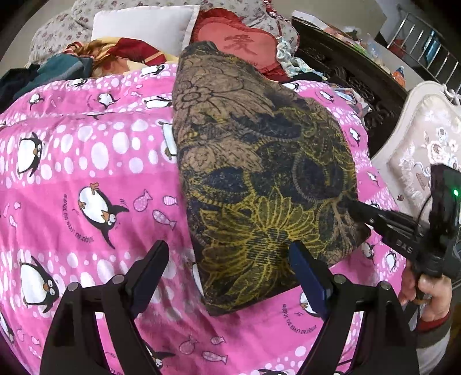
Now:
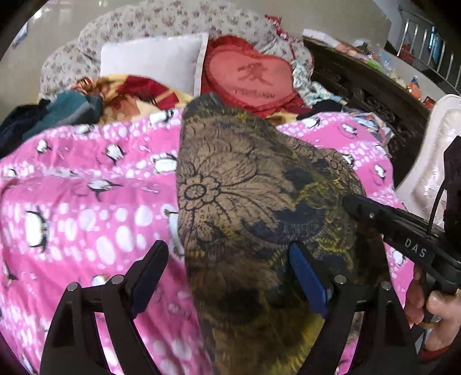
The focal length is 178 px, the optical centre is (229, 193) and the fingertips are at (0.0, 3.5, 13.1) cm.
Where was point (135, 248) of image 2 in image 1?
[129, 149]
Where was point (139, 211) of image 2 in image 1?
[135, 122]
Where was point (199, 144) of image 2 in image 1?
[196, 69]
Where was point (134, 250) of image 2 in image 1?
[127, 151]
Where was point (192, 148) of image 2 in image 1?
[190, 71]
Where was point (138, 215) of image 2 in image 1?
[135, 124]
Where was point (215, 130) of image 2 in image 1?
[210, 62]
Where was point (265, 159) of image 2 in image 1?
[250, 82]
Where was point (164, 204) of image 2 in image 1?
[158, 119]
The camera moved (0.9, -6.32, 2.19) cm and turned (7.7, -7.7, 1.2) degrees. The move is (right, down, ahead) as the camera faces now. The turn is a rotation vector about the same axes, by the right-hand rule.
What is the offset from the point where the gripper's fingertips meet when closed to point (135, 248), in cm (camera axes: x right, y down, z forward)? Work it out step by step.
Same point in image 1: (129, 149)
Lens distortion: too large to triangulate
Estimated depth ≈ 12.8 cm
Right of the camera ≈ -7.8 cm
Down from the camera ≈ 4.6 cm
Offset = (right, down, depth) − fingertips = (-7.8, 4.6, 12.8) − (0.0, 3.5, 13.1) = (-7.8, 1.1, -0.3) cm
Between the fingers? no
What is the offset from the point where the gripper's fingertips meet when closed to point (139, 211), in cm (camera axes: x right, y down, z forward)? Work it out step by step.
Same point in image 1: (135, 122)
Lens distortion: too large to triangulate
Estimated depth ≈ 14.5 cm
Right of the camera ≈ -8.1 cm
Down from the camera ≈ 1.6 cm
Offset = (right, down, depth) − fingertips = (-8.1, 1.6, 14.5) − (0.0, 3.5, 13.1) = (-8.1, -1.9, 1.4) cm
Between the fingers? no
